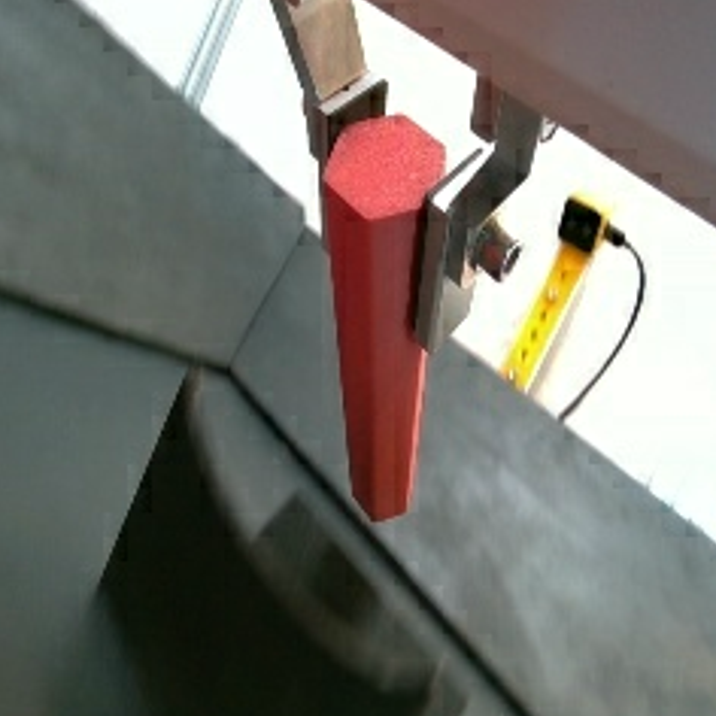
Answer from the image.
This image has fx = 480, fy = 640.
[request] the depth at the surface at [4, 171], in centimetres? Format: JSON
[reply] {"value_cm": 32.2}
[request] Need depth of the surface at [489, 532] from the camera. [centimetres] Format: JSON
[reply] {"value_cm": 37.6}
[request] What's the camera's distance to the surface at [517, 438], in centimetres? Format: JSON
[reply] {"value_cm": 43.4}
[request] What is the distance between the camera and the surface at [453, 547], in centimetres? Format: JSON
[reply] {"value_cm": 36.8}
[request] how far away is the surface at [107, 210] from the camera in this shot
[centimetres] Format: JSON
[reply] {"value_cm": 38.6}
